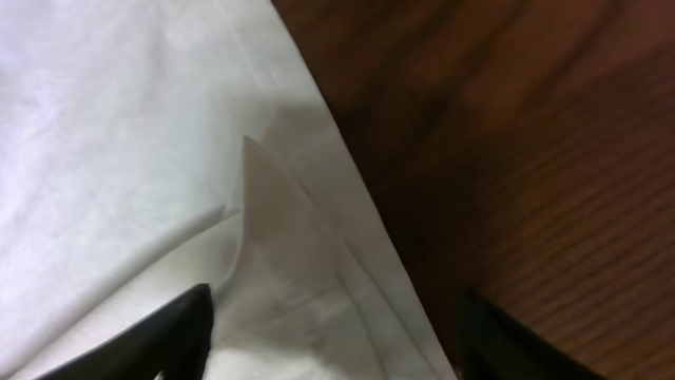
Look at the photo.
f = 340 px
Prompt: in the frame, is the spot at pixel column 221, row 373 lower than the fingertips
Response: Yes.

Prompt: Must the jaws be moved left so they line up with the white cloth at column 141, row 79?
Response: Yes.

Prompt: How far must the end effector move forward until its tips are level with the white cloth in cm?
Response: Around 7.6cm.

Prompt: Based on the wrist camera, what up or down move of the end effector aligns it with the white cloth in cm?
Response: 5.3cm up.

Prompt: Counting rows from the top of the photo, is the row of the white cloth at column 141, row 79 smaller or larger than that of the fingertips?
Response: Smaller.

